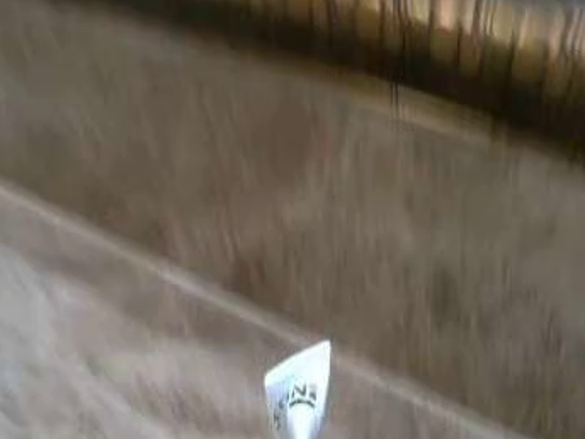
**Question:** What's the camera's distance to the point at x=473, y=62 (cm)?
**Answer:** 27.7 cm

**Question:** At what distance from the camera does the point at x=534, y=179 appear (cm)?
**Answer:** 28.6 cm

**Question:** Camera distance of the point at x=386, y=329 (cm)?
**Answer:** 33.7 cm

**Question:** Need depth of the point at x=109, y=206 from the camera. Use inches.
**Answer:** 16.3 in

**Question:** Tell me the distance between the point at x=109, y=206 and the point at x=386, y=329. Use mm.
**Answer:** 218 mm

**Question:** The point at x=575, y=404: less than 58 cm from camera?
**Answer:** yes

